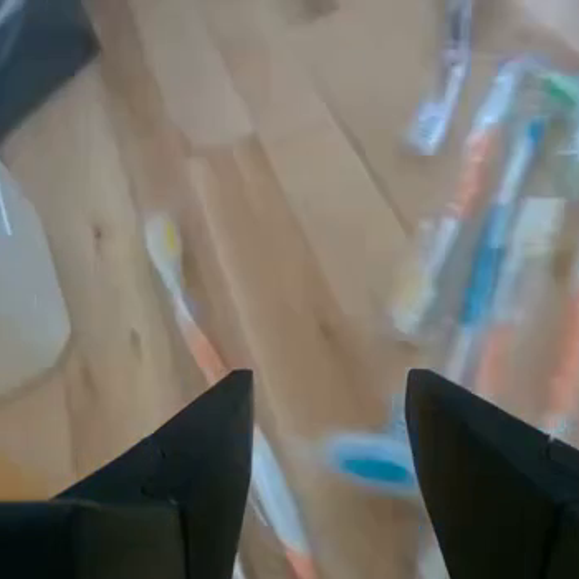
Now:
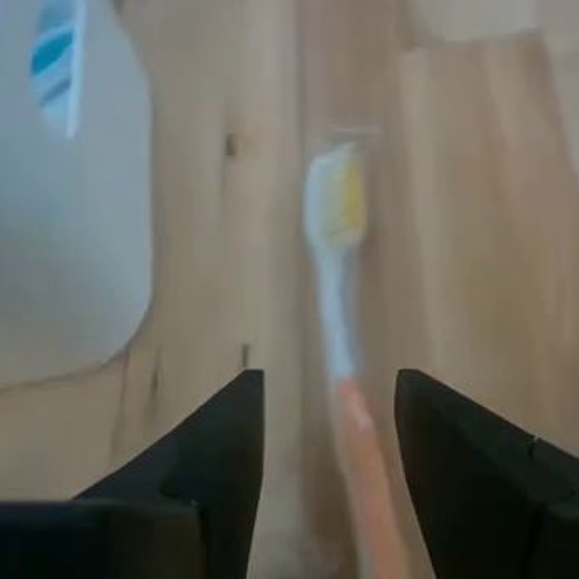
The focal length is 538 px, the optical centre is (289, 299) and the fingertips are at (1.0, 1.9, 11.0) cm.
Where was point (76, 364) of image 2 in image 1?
[32, 374]
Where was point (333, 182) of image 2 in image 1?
[160, 230]
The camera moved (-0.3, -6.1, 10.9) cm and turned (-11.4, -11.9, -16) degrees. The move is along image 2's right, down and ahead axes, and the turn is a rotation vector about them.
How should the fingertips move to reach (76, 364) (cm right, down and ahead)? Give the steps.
In image 1: (32, 374)
Lens distortion: small
Without the rotation = (32, 374) rotated by (11.4, 11.9, 16) degrees = (161, 212)
Parallax in y = 212 - 364 = -152 px
Pixels from centre = 212 - 299 = -87 px
Depth = (focal length * move down - pixels from centre * move ahead) / parallax = (538 * (-6.1) - (-87) * 10.9) / (-152) = (-3281.8 - (-948.3)) / (-152) = -2333.5 / (-152) = 15.4 cm
Right of the camera = (x - centre x) * depth / focal length = (76 - 289) * 15.4 / 538 = -6.1 cm
Down from the camera = (y - centre y) * depth / focal length = (364 - 299) * 15.4 / 538 = 1.9 cm
Offset = (right, down, depth) - fingertips = (-6.1, 1.9, 15.4) - (1.0, 1.9, 11.0) = (-7.1, 0.0, 4.4) cm
Between the fingers? no
